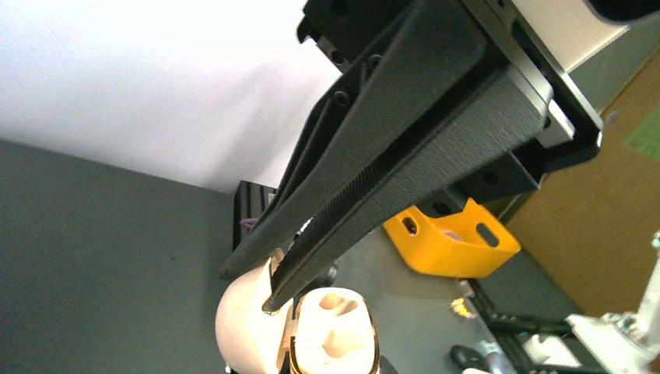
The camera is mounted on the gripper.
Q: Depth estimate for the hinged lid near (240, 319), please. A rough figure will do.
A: about 9cm
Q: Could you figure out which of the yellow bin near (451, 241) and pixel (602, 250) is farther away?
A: pixel (602, 250)
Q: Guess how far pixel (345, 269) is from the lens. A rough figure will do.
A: about 63cm
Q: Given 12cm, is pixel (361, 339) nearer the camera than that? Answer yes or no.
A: yes
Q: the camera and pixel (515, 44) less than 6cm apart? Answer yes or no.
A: no
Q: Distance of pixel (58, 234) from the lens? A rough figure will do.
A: about 43cm
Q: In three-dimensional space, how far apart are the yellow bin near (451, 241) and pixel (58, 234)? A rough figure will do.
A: about 64cm
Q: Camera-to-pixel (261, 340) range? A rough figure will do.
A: about 9cm
